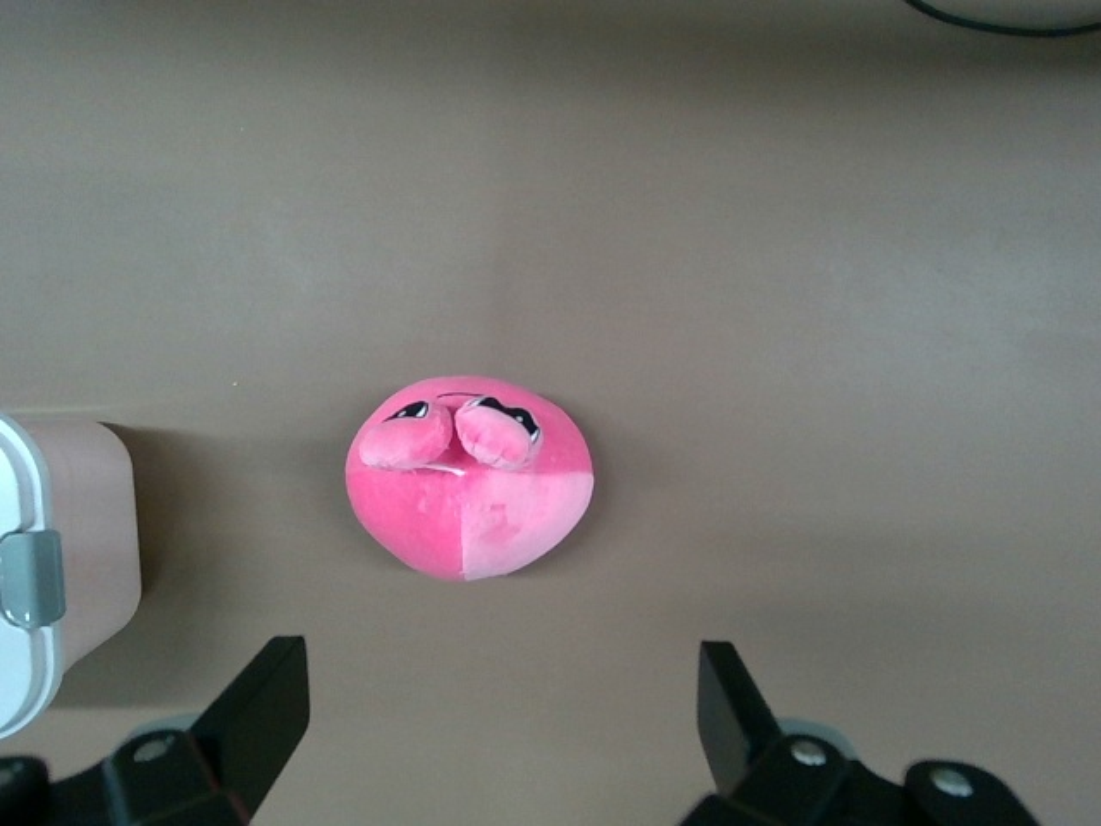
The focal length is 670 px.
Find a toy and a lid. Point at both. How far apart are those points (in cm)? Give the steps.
Toy: pixel (468, 474), depth ≈ 44.1 cm
Lid: pixel (31, 585), depth ≈ 42.9 cm
Difference across the image ≈ 29.2 cm
Depth difference = 44.1 - 42.9 = 1.2 cm
Straight-line distance = √(difference across the image² + depth difference²) = √(29.2² + 1.2²) = 29.2 cm
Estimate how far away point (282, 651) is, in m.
0.144
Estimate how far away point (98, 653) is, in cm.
60.1
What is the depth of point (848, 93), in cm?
55.9
